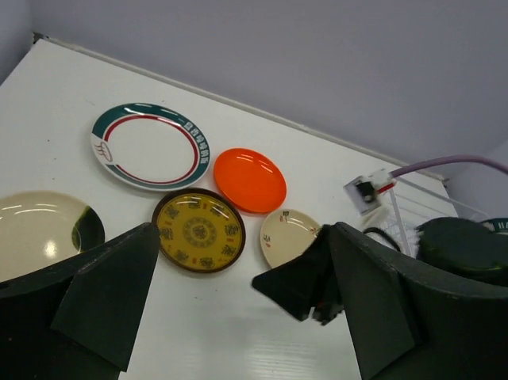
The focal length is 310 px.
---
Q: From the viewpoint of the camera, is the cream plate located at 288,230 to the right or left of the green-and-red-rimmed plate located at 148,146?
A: right
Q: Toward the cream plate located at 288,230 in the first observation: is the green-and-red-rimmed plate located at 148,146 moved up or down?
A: down
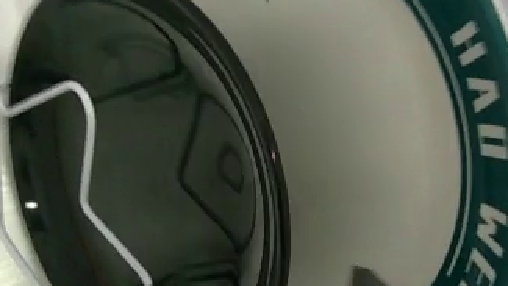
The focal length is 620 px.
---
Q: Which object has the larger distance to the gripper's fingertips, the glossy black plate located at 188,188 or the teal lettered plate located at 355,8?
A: the teal lettered plate
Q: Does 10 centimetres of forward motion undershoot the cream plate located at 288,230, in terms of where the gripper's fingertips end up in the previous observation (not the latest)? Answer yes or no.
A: yes
